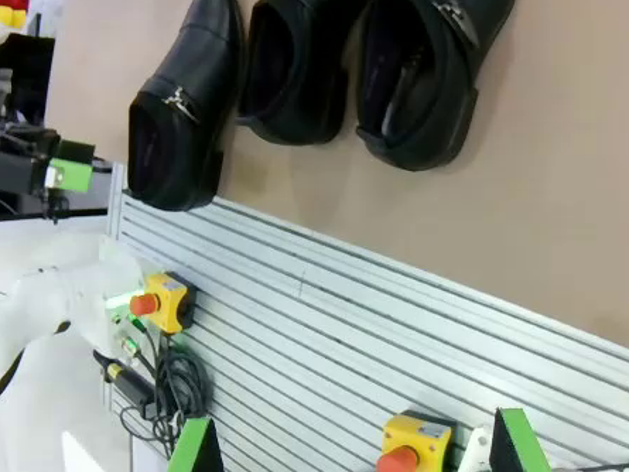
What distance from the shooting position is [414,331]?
0.603m

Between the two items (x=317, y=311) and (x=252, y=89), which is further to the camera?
(x=317, y=311)

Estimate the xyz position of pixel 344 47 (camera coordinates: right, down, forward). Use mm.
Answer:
(26, -176, 458)

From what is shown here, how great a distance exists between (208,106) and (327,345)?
0.353m

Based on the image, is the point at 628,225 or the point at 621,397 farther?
the point at 621,397

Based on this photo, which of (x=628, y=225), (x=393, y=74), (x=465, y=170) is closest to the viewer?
(x=628, y=225)

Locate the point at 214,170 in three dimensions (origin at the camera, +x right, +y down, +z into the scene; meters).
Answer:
(-0.115, -0.076, 0.582)

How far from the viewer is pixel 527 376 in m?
0.516

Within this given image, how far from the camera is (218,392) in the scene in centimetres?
84.6

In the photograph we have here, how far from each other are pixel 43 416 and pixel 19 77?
125.9 centimetres

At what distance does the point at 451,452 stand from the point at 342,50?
18.61 inches

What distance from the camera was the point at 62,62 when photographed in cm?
85.3

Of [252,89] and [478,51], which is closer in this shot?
[478,51]

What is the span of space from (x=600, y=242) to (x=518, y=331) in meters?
0.201

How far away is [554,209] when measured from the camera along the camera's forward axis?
14.54 inches

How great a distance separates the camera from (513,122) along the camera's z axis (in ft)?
1.259

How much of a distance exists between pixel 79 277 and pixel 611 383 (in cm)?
82.7

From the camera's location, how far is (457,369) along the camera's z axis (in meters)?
0.571

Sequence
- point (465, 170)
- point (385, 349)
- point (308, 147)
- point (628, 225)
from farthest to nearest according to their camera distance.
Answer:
point (385, 349) → point (308, 147) → point (465, 170) → point (628, 225)

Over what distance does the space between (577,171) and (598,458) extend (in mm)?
330

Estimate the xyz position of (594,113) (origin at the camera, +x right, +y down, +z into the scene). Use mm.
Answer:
(209, -97, 342)

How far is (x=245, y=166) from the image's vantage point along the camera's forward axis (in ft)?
1.868

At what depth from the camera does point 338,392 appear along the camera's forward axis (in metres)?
0.685
